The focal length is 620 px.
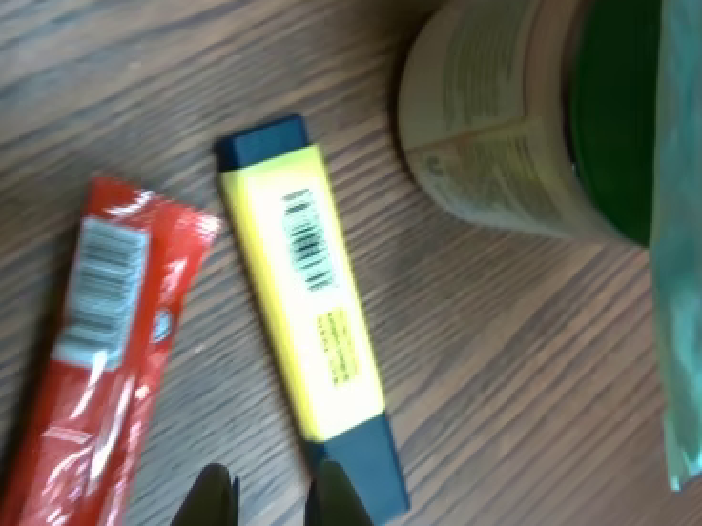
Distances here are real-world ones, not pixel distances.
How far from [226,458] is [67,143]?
0.305 feet

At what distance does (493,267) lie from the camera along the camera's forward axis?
0.203 m

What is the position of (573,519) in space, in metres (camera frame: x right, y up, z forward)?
(0.081, -0.095, 0.240)

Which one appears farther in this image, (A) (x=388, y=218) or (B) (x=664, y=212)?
(A) (x=388, y=218)

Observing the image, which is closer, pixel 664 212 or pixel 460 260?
pixel 664 212

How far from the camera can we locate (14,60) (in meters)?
0.128

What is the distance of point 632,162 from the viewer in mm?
118

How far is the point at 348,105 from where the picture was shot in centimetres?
16.9

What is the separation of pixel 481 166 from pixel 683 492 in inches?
7.77

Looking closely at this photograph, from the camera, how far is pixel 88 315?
13.5cm

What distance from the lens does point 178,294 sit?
5.85 inches

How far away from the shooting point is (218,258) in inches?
6.22

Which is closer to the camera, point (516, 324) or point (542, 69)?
point (542, 69)

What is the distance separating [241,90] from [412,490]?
5.28 inches

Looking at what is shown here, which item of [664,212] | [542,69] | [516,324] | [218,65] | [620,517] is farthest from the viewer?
[620,517]

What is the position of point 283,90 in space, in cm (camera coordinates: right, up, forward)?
(-1.8, 4.4, 16.0)

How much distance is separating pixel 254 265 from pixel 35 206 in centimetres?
5.4

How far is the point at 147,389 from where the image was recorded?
0.146 m

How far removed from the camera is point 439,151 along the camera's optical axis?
160 mm

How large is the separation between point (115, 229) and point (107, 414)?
0.044m

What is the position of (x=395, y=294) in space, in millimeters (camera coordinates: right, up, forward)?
(12, -9, 186)

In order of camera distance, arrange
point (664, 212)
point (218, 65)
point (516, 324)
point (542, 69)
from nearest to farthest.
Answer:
point (664, 212) → point (542, 69) → point (218, 65) → point (516, 324)

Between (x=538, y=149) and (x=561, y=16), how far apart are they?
0.025m
